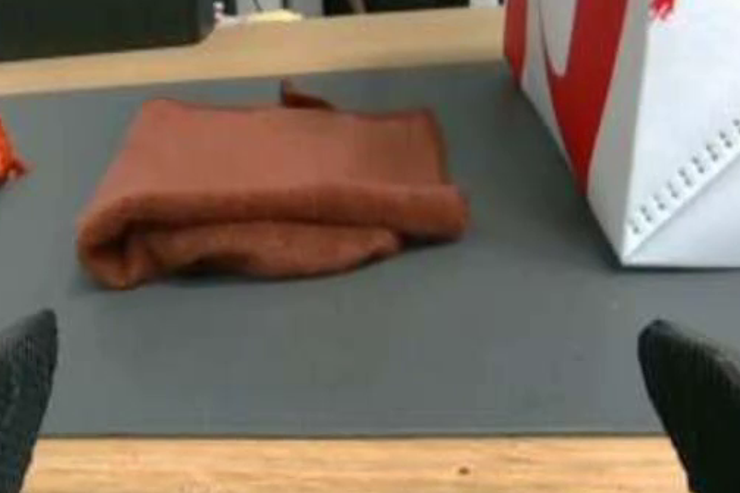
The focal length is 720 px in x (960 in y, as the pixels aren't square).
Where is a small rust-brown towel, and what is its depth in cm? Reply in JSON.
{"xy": [300, 187], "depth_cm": 30.0}
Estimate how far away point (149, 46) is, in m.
0.750
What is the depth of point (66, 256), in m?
0.330
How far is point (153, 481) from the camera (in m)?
0.206
